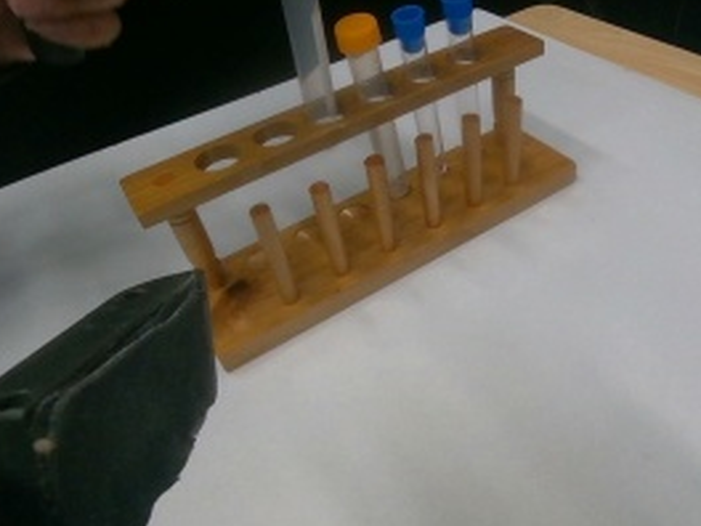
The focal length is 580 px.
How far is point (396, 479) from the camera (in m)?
0.241
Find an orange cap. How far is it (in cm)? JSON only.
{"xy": [354, 27], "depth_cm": 27.5}
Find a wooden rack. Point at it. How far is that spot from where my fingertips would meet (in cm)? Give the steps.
Where the fingertips would meet: at (480, 293), depth ≈ 11.2 cm
Wooden rack: at (317, 264), depth ≈ 31.9 cm
Forward = object depth - fingertip depth = 31.9 - 11.2 = 20.7 cm
Right of the fingertips ≈ -7.3 cm
Down from the fingertips ≈ -0.4 cm
Total distance = √(forward² + right² + down²) = √(20.7² + (-7.3)² + (-0.4)²) = 22.0 cm
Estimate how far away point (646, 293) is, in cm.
30.2
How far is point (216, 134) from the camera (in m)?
0.467
